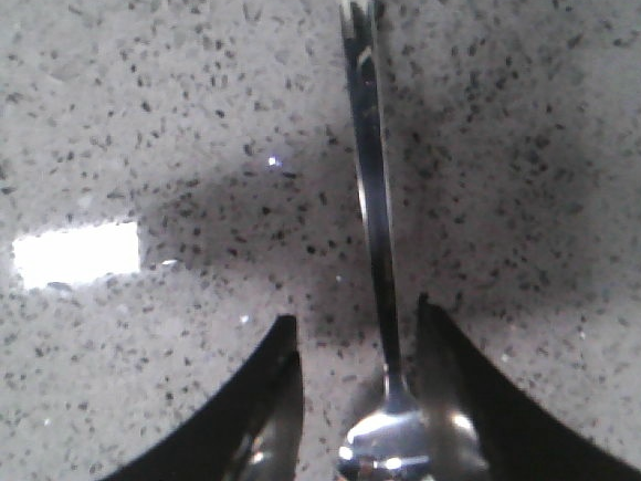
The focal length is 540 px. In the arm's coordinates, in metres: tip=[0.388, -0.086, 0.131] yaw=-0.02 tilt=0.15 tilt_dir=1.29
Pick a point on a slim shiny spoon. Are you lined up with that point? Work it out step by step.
Slim shiny spoon: at (375, 228)
Where the gripper would land: (359, 308)
Error right in the picture ≈ 0.004 m
Error up in the picture ≈ 0.022 m
Picture right, in the arm's axes = (cos(yaw), sin(yaw)) = (cos(-0.02), sin(-0.02)) = (1.000, -0.020)
Picture up, in the arm's axes = (-sin(yaw), cos(yaw)) = (0.020, 1.000)
Move = error right × picture right + error up × picture up = 0.004 × (1.000, -0.020) + 0.022 × (0.020, 1.000) = (0.004, 0.022) m
Goal = tip + move = (0.388, -0.086) + (0.004, 0.022) = (0.392, -0.064) m
Distance to move = √(0.004² + 0.022²) = 0.022 m
Lined up (within 0.02 m)? 0.022 ≥ 0.02, so no
